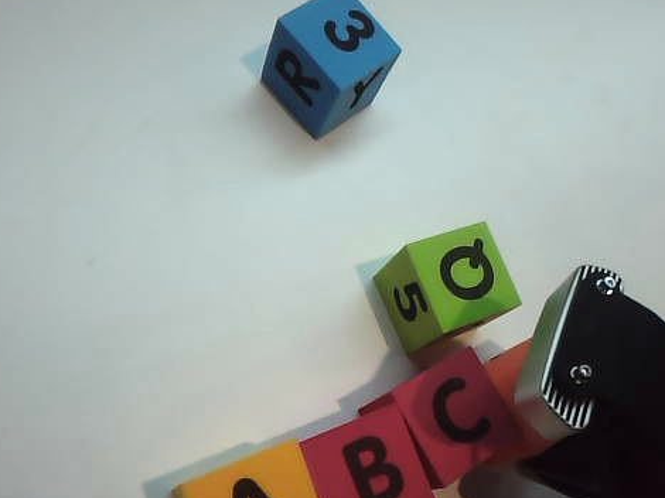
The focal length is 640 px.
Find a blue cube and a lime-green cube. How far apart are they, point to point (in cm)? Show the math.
Blue cube: pixel (328, 60), depth ≈ 34.1 cm
Lime-green cube: pixel (449, 286), depth ≈ 32.7 cm
Difference across the image ≈ 13.6 cm
Depth difference = 34.1 - 32.7 = 1.4 cm
Distance = sqrt(difference across the image^2 + depth difference^2) = sqrt(13.6^2 + 1.4^2) = 13.7 cm
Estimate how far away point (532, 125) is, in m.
0.448
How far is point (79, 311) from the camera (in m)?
0.309
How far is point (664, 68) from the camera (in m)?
0.515
